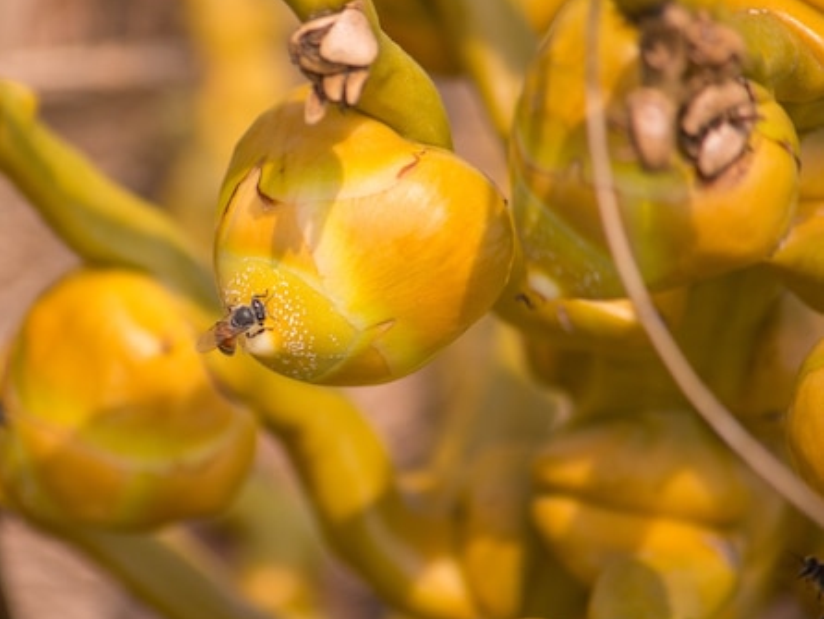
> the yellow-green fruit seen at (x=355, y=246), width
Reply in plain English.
Just about 41 mm.
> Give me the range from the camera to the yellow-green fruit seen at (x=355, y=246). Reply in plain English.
I'd say 352 mm.
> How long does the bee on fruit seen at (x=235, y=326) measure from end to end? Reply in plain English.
Probably 11 mm.
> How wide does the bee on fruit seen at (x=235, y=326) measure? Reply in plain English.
Best guess: 5 mm.
